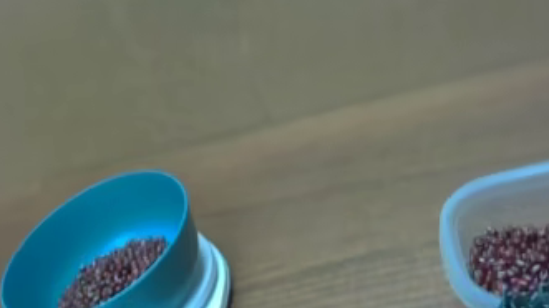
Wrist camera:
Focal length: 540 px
Could you estimate how far the surface at (329, 133) is from the camera (mm)?
Answer: approx. 639 mm
Could you estimate how far the surface at (468, 290) is from the camera (mm)?
Answer: approx. 319 mm
Could you estimate how far the surface at (291, 274) is from the camera (mm)?
Answer: approx. 477 mm
